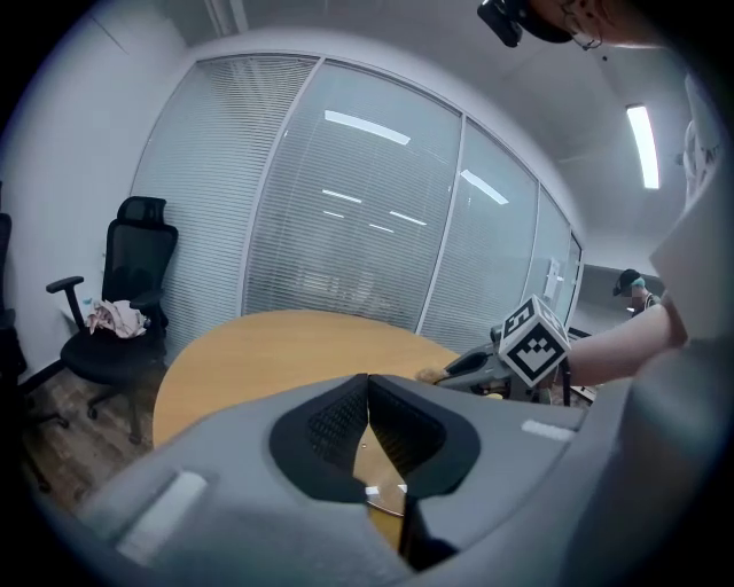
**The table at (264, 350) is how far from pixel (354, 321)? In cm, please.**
51.7 cm

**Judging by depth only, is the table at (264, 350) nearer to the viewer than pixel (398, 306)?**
yes

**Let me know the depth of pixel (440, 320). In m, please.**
1.150 m

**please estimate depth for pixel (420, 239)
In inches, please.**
40.0 in

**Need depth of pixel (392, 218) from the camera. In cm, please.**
95.8 cm

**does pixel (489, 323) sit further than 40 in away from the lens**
yes

